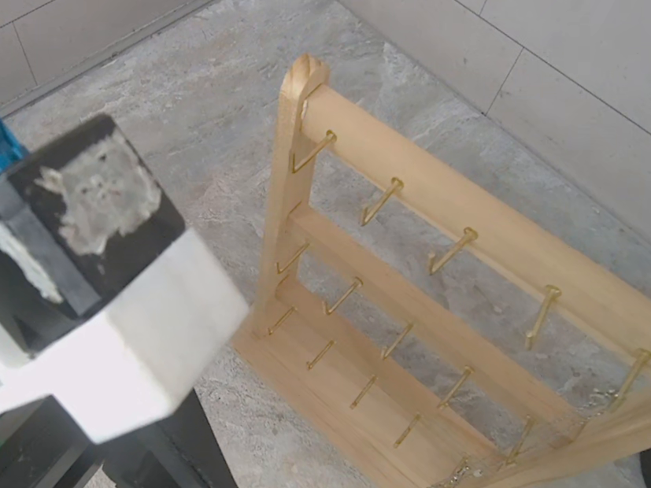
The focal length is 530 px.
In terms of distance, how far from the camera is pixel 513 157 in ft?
2.199

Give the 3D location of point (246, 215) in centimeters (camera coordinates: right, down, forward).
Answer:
(-9.1, -2.7, 57.8)

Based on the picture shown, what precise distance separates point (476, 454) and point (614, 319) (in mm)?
182

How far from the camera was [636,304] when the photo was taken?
24.0 centimetres

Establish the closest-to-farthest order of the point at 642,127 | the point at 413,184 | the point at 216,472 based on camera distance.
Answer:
the point at 216,472 → the point at 413,184 → the point at 642,127

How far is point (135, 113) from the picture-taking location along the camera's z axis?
24.56 inches

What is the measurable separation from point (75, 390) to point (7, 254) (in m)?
0.027

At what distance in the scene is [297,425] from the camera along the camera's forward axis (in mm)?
470

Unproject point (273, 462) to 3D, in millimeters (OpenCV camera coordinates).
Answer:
(-48, 179, 449)

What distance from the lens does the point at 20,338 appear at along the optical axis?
88 millimetres

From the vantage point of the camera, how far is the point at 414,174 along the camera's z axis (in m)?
0.266

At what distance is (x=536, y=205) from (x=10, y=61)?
0.656m

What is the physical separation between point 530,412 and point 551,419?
0.010 meters

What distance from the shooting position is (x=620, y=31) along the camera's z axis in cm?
58.0

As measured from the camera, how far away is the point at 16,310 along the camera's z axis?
0.084 m

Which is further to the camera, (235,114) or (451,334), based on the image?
(235,114)

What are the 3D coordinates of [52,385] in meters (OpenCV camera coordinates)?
(-0.053, 0.025, 0.092)

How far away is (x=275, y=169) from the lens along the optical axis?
32.0 centimetres

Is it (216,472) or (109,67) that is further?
(109,67)

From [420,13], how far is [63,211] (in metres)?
0.702

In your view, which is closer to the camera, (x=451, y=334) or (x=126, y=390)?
(x=126, y=390)

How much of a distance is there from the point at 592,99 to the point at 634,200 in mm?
111

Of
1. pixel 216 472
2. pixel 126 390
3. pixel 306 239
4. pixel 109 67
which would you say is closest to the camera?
pixel 126 390
